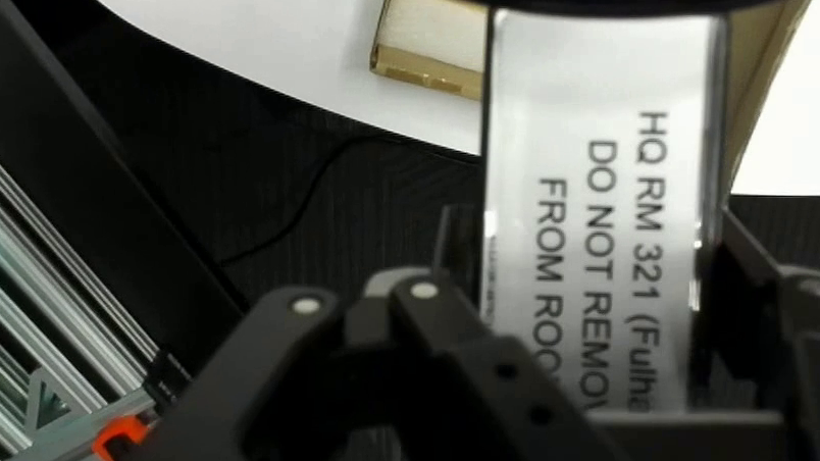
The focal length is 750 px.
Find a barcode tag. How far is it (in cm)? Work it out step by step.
Pixel: (603, 93)
Edges: (485, 208), (717, 216)
Apparent span = √((717 − 485)² + (216 − 208)²) = 232 px
Real span ≈ 4.3 cm
Depth = focal length × real span / apparent span = 750 × 4.3 / 232 = 13.9 cm
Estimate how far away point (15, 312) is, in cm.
39.8
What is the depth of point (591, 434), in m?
0.082
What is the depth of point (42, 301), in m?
0.396
